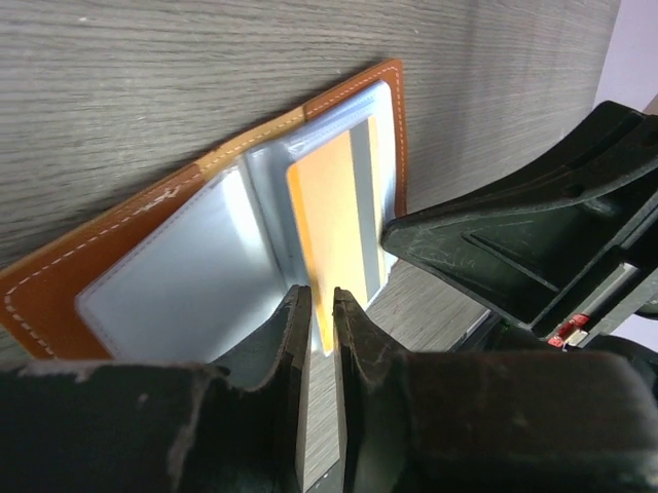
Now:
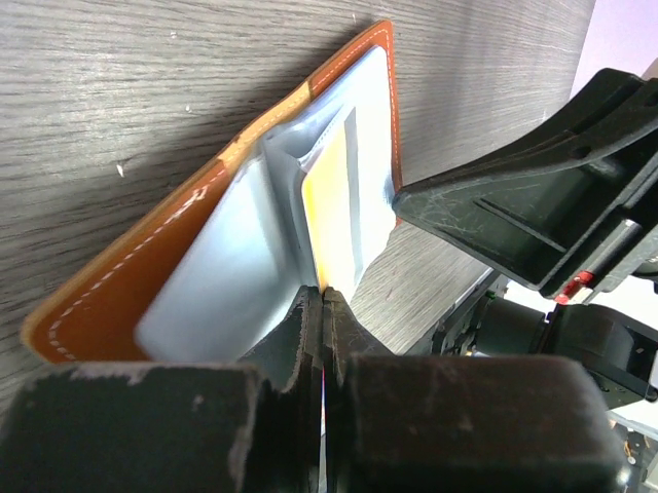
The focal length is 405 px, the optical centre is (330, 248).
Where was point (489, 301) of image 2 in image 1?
[504, 329]
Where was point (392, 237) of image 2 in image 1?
[392, 277]
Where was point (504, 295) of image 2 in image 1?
hidden
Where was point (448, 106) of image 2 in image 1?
[450, 142]
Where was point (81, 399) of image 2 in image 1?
on the gripper
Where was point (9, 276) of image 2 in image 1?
out of view
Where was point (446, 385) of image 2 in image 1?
on the gripper
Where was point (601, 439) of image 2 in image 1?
on the gripper
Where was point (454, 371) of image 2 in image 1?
on the gripper
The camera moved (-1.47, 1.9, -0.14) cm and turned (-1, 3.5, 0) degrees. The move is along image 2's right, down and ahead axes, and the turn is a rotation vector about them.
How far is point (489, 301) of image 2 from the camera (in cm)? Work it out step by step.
Match in image 1: (504, 329)
Lens distortion: small
Without the rotation = (504, 329) rotated by (1, -3.5, 0) degrees = (475, 320)
Parallax in y = 320 - 301 = 19 px
Pixels from centre = 320 - 248 = 72 px
Depth = (focal length × move down - pixels from centre × move ahead) / parallax = (405 × 1.9 - 72 × (-0.14)) / 19 = (769.5 - (-10.08)) / 19 = 779.58 / 19 = 41.0 cm
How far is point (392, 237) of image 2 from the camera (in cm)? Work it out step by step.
Match in image 1: (392, 277)
Lens distortion: small
Without the rotation = (392, 277) rotated by (1, -3.5, 0) degrees = (367, 270)
Parallax in y = 270 - 237 = 33 px
Pixels from centre = 270 - 248 = 22 px
Depth = (focal length × move down - pixels from centre × move ahead) / parallax = (405 × 1.9 - 22 × (-0.14)) / 33 = (769.5 - (-3.08)) / 33 = 772.58 / 33 = 23.4 cm
